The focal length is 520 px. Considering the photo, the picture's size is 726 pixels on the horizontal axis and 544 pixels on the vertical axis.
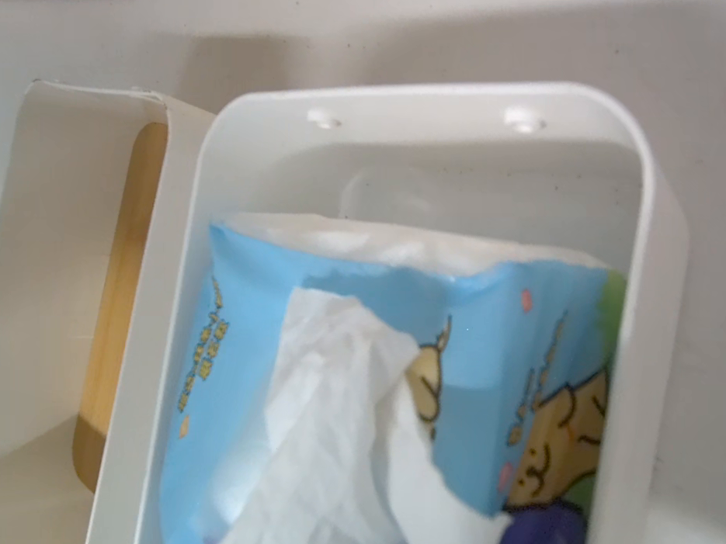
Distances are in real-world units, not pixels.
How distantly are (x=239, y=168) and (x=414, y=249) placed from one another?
82 millimetres

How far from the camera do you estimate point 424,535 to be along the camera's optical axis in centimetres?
7.4

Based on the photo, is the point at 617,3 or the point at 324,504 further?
the point at 617,3

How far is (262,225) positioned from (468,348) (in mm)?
71

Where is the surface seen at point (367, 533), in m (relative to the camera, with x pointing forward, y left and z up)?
(0.079, -0.001, -0.037)

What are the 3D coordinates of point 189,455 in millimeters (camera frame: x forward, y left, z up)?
(139, 42, -43)

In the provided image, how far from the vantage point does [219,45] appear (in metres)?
0.264

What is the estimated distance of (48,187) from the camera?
264 mm

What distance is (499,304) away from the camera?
80 millimetres

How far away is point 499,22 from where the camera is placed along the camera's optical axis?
0.166m

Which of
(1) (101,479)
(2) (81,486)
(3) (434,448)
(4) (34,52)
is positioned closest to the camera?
(3) (434,448)

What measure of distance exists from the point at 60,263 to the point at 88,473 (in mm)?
98

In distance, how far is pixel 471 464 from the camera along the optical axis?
0.252 feet

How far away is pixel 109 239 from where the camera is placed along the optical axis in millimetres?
289

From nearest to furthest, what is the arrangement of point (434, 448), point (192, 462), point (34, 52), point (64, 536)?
point (434, 448) < point (192, 462) < point (64, 536) < point (34, 52)

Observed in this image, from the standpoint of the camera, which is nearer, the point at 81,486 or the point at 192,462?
the point at 192,462

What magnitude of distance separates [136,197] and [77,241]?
0.033 meters

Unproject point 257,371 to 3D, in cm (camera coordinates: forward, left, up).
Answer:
(12.4, 2.3, -2.1)

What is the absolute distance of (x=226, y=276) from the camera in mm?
139

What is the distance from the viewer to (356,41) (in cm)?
20.6

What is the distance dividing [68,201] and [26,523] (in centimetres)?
13.4

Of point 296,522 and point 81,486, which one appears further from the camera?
point 81,486

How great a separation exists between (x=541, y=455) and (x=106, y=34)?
34.4cm
